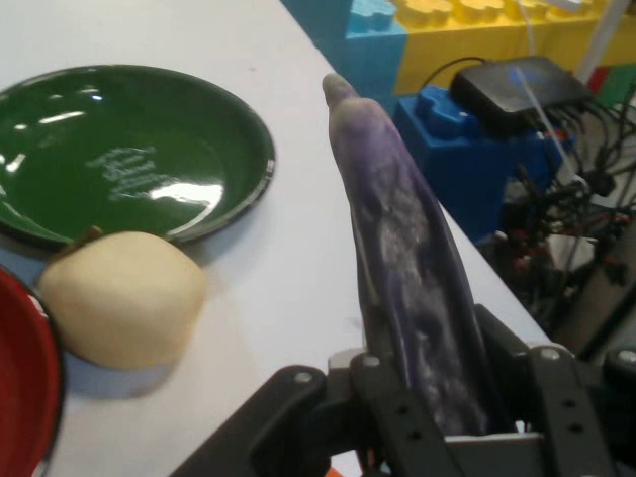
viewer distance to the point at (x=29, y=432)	30.0 cm
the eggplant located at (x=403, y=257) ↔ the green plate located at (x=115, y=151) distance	36.9 cm
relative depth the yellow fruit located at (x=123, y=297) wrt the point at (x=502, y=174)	-79.7 cm
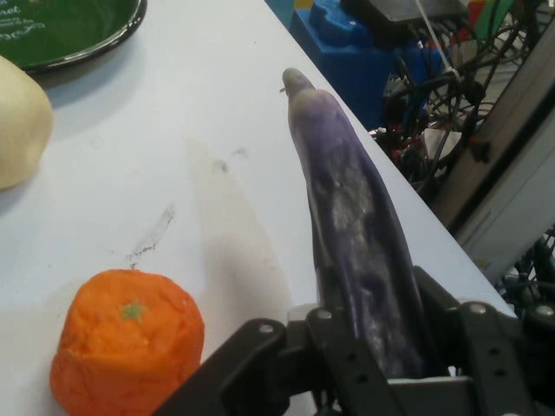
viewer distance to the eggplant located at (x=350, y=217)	18.0 cm
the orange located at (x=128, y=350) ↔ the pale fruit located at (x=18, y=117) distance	13.6 cm
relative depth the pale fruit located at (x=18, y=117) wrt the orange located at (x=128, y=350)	6.2 cm
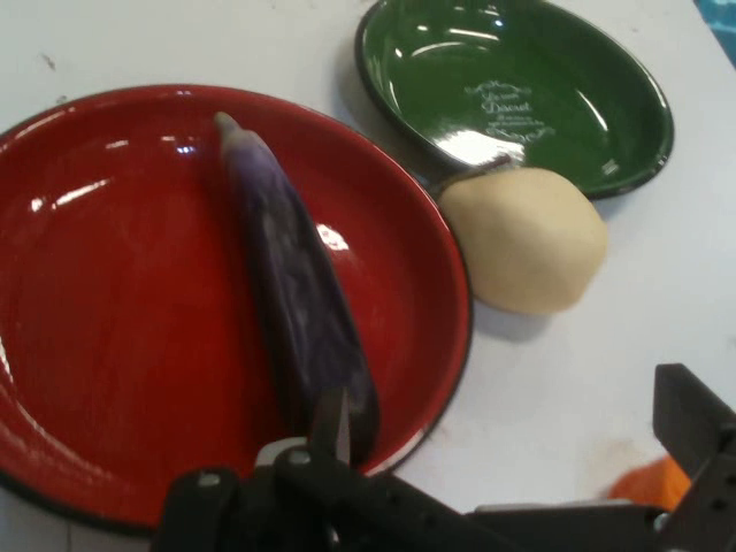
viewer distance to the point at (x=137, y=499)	26.3 cm
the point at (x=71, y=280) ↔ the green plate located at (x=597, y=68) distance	39.9 cm
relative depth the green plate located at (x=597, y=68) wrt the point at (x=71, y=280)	19.3 cm
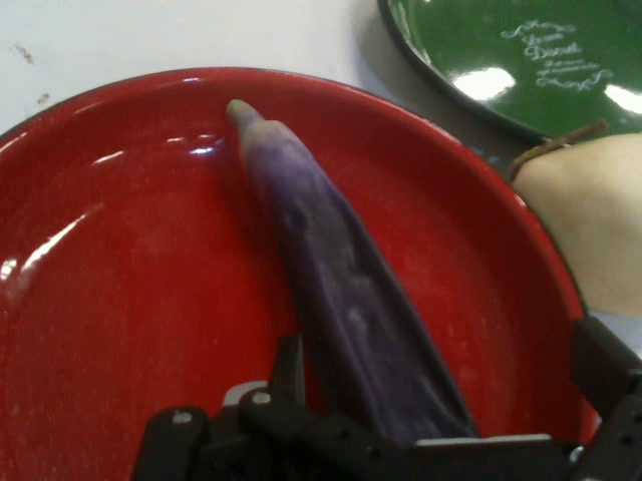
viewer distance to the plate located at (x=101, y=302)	23.8 cm
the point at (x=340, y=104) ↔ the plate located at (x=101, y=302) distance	13.6 cm
